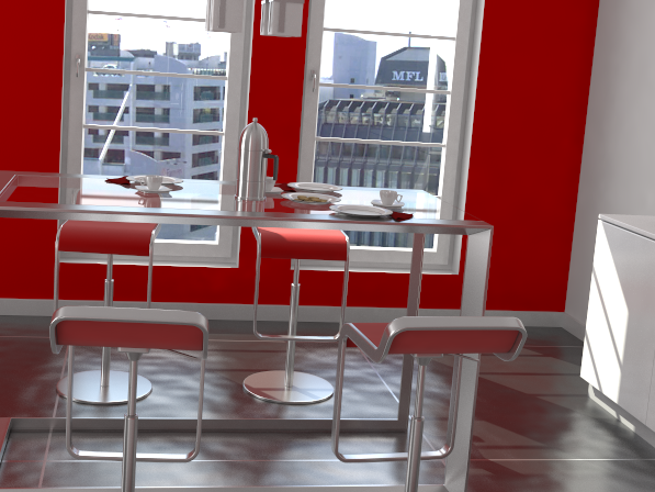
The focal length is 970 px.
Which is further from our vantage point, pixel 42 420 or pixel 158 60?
pixel 158 60

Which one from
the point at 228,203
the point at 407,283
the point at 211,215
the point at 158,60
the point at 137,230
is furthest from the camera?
the point at 407,283

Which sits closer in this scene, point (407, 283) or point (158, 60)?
point (158, 60)

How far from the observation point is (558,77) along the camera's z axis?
18.5ft

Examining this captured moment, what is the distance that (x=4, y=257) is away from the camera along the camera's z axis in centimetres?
522

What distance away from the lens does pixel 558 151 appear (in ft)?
18.8

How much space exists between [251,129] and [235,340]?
201cm

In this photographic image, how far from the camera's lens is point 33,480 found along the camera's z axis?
11.1 ft

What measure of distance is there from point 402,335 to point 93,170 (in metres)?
3.17

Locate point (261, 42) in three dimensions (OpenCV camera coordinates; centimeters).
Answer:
(-36, -111, 525)

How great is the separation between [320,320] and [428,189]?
0.99m

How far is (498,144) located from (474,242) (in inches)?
96.6

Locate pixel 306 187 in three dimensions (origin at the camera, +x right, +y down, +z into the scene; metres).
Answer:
(-0.08, -0.23, 3.81)

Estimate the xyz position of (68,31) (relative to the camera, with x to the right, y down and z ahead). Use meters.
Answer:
(-1.40, -1.16, 5.16)

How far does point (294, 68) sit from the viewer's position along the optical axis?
5318 mm

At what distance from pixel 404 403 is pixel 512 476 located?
545 millimetres

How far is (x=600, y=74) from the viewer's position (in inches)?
219

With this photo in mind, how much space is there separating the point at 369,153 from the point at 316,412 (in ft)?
6.22

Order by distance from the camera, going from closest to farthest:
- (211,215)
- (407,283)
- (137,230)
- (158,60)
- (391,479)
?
(211,215) → (391,479) → (137,230) → (158,60) → (407,283)

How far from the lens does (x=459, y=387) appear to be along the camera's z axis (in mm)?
3098

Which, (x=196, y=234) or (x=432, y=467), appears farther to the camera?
(x=196, y=234)

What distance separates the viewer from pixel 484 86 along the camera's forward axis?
219 inches

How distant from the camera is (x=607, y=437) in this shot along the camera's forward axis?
4224mm
